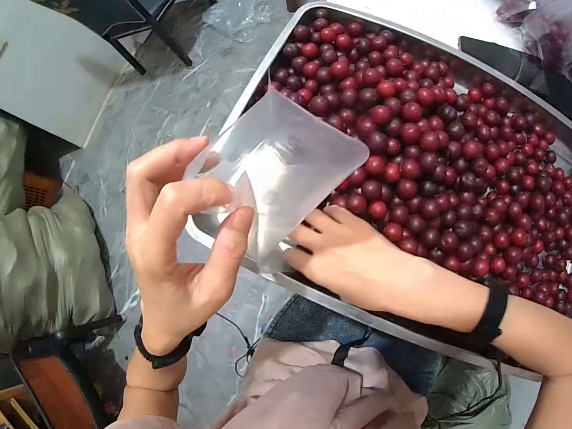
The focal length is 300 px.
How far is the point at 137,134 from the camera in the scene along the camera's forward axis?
4.537 feet

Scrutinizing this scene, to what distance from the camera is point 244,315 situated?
1215 millimetres

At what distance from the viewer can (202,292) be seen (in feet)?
0.572

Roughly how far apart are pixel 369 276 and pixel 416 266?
0.040 m

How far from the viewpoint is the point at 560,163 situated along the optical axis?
33.6cm

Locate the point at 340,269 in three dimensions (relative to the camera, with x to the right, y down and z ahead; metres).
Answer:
(0.047, 0.048, 0.252)

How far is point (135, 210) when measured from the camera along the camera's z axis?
6.24 inches

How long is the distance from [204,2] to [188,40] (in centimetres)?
32.7

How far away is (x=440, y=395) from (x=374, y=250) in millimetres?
934

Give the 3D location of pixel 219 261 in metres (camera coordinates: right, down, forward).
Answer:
(-0.040, 0.028, 0.173)

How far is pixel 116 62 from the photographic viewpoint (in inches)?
74.28

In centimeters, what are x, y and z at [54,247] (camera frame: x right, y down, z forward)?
(-101.9, 15.8, 100.2)

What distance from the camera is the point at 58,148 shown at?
4.792 ft

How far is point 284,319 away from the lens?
0.532m

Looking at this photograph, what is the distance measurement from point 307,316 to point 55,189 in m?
1.767

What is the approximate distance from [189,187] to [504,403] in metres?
1.127

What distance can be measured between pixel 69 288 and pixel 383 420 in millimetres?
1347

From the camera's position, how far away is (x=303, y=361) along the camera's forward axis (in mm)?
456
